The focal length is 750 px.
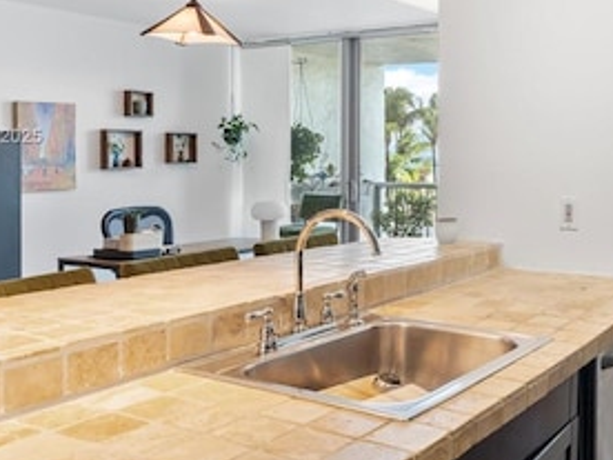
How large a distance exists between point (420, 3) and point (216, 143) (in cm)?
442

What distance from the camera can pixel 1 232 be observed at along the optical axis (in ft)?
15.5

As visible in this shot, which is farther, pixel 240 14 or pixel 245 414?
pixel 240 14

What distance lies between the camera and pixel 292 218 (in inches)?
290

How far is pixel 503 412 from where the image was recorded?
4.76 feet

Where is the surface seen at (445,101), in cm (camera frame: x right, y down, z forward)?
(56, -52, 294)

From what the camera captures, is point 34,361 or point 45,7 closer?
point 34,361

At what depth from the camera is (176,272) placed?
2394 millimetres

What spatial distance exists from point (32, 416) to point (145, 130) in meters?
5.87

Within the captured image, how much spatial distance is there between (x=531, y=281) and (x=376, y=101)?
4.15 meters

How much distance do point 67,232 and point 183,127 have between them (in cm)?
148

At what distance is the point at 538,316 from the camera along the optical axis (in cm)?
209

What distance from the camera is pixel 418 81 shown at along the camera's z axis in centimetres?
619

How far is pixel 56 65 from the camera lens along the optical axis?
6.46 meters

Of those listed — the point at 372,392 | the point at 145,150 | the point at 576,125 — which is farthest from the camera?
the point at 145,150

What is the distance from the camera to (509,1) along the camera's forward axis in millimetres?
2703

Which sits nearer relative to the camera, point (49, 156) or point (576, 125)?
point (576, 125)

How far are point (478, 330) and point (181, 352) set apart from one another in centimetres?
75

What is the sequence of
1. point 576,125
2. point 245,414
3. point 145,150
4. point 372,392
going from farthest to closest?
point 145,150 → point 576,125 → point 372,392 → point 245,414

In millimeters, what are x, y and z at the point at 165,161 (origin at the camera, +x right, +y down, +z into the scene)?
(-1248, -666, 7319)

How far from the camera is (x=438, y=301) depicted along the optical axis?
235cm

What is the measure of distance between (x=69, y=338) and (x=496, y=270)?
5.55ft

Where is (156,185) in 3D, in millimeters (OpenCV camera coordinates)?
(-1311, -438, 7285)
